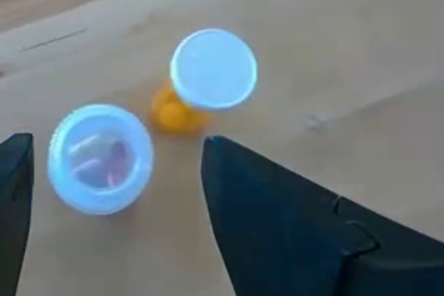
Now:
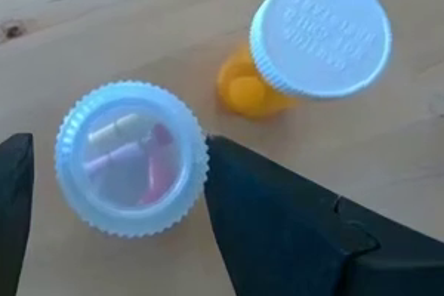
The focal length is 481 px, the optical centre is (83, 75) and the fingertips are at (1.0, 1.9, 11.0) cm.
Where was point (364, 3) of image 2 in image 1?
[239, 48]
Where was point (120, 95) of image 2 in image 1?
[92, 114]
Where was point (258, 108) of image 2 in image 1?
[182, 127]
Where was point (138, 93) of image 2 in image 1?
[104, 112]
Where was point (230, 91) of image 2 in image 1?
[161, 115]
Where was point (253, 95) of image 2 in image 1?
[178, 118]
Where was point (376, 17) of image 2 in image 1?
[246, 56]
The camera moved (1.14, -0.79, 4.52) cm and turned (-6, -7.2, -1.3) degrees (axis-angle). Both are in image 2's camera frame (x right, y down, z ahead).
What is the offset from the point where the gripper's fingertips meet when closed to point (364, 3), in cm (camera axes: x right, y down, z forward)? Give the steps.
Same point in image 1: (239, 48)
Lens distortion: small
Without the rotation = (239, 48) rotated by (6, 7.2, 1.3) degrees = (313, -1)
Parallax in x = 313 − 364 = -51 px
Pixels from centre = 313 − 83 = 230 px
Depth = (focal length × move right − pixels from centre × move ahead) ÷ parallax = (481 × 1.14 − 230 × 4.52) ÷ (-51) = (548.34 − 1039.6) ÷ (-51) = -491.26 ÷ (-51) = 9.6 cm
Right of the camera = (x − centre x) × depth ÷ focal length = (364 − 83) × 9.6 ÷ 481 = 5.6 cm
Down from the camera = (y − centre y) × depth ÷ focal length = (3 − 75) × 9.6 ÷ 481 = -1.4 cm
From the fingertips = (right, down, depth) − fingertips = (5.6, -1.4, 9.6) − (1.0, 1.9, 11.0) = (4.6, -3.3, -1.4) cm
Between the fingers? no
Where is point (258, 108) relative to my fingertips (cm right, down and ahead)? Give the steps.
Same point in image 1: (182, 127)
Lens distortion: small
Without the rotation = (182, 127) rotated by (6, 7.2, 1.3) degrees = (246, 80)
Parallax in y = 80 − 108 = -28 px
Pixels from centre = 80 − 75 = 5 px
Depth = (focal length × move down − pixels from centre × move ahead) ÷ parallax = (481 × (-0.79) − 5 × 4.52) ÷ (-28) = (-379.99 − 22.6) ÷ (-28) = -402.59 ÷ (-28) = 14.4 cm
Right of the camera = (x − centre x) × depth ÷ focal length = (258 − 83) × 14.4 ÷ 481 = 5.2 cm
Down from the camera = (y − centre y) × depth ÷ focal length = (108 − 75) × 14.4 ÷ 481 = 1.0 cm
From the fingertips = (right, down, depth) − fingertips = (5.2, 1.0, 14.4) − (1.0, 1.9, 11.0) = (4.2, -0.9, 3.4) cm
Between the fingers? no
